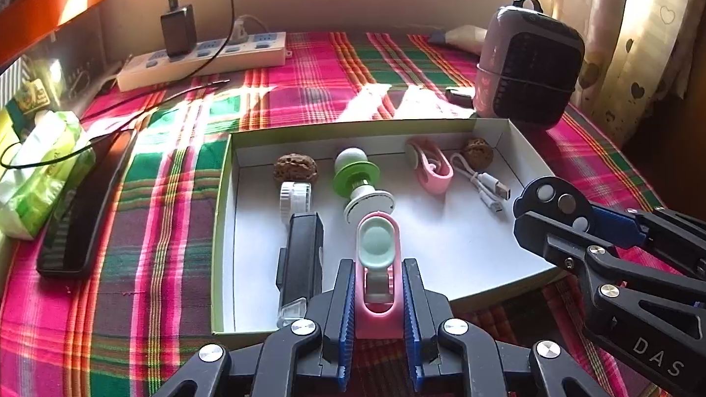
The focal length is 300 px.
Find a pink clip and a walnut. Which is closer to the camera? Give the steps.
Pink clip: at (433, 170), depth ~ 23.0 cm
Walnut: at (299, 168), depth ~ 19.5 cm
Depths: 19.5 < 23.0
Answer: walnut
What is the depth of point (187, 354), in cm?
12.6
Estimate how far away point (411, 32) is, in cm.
51.4
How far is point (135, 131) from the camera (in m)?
0.224
